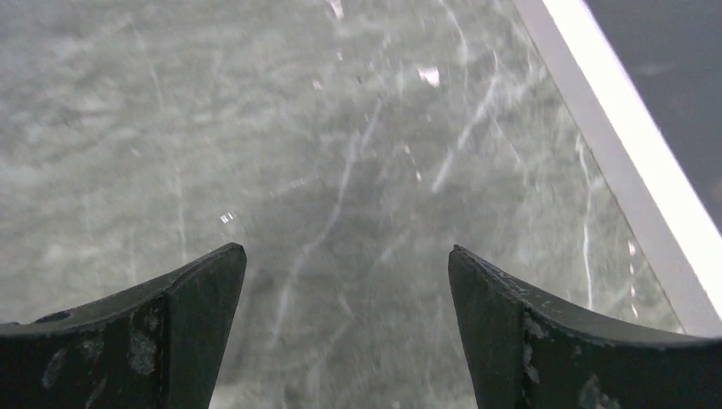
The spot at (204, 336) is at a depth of 11.2 cm.
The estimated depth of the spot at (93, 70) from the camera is 19.7 cm.
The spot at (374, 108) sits 19.8 cm from the camera.
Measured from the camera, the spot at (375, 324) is 16.3 cm away.
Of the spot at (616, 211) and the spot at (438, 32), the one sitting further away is the spot at (438, 32).
